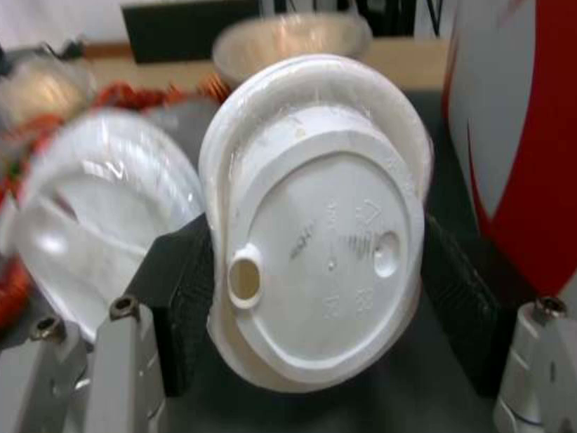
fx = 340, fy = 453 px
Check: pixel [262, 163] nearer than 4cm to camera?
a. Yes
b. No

b

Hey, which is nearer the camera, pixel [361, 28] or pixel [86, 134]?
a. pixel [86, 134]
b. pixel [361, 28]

a

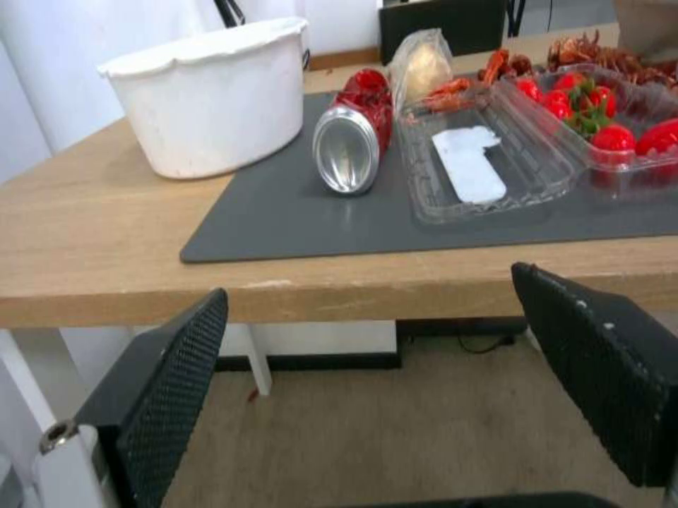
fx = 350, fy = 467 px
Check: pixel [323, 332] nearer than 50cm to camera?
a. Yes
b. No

b

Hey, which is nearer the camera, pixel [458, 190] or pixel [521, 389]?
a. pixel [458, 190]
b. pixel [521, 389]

a

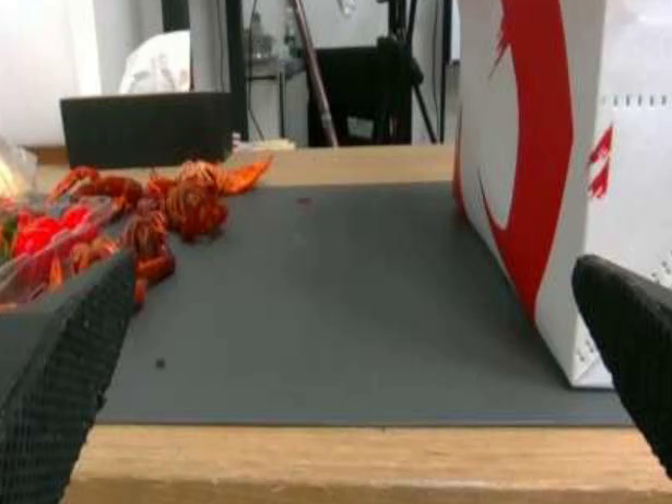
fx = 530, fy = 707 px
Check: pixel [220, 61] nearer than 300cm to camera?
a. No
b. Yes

b

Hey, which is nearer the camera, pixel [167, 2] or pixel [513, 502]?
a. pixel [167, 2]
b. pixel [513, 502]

b

